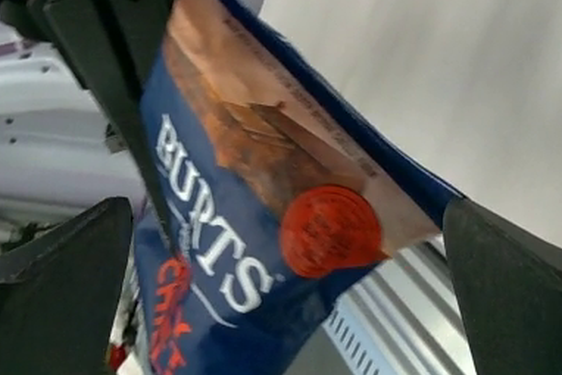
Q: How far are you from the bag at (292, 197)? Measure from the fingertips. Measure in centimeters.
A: 2.2
